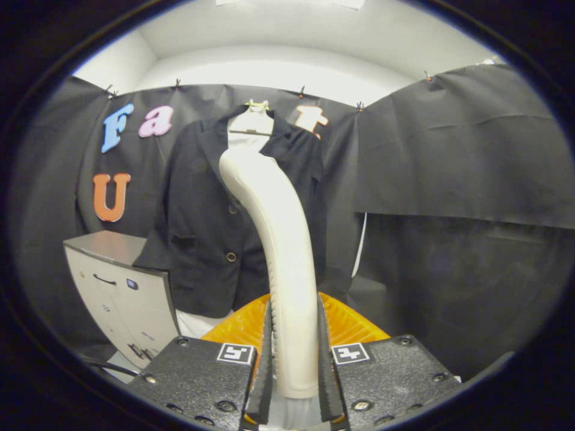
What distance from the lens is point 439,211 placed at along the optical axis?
49.0cm

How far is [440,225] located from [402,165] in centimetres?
32.4

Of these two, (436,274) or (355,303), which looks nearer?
(436,274)

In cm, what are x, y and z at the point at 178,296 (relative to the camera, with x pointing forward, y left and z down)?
(39.0, 27.9, 23.1)

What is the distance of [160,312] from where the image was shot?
0.406m

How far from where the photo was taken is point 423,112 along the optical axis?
50.7 centimetres

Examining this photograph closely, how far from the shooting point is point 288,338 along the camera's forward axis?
0.085 metres

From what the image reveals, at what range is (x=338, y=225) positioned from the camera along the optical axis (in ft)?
3.451

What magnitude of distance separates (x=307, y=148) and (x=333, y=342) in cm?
52.5

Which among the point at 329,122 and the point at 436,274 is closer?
the point at 436,274

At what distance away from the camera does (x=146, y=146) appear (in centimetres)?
74.4

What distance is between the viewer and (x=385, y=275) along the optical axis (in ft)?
2.693

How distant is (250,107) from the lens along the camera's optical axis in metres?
0.496

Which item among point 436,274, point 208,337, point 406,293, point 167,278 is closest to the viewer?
point 208,337

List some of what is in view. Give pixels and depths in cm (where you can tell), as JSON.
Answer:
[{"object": "pale cabinet", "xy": [119, 287]}, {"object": "hanger", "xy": [256, 108]}, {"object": "garment steamer", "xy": [284, 239]}, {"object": "dark jacket", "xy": [221, 209], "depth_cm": 43.1}]

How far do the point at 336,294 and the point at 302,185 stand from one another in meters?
0.892

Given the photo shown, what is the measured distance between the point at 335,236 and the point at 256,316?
3.261 feet

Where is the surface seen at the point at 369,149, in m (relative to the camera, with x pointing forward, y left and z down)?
(0.896, -0.425, -0.403)
